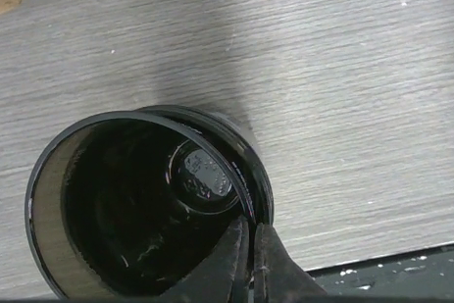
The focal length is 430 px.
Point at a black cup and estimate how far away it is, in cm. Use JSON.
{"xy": [148, 175], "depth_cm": 21.7}
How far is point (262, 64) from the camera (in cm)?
25.8
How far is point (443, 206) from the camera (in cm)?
30.4
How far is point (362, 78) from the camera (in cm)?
26.5
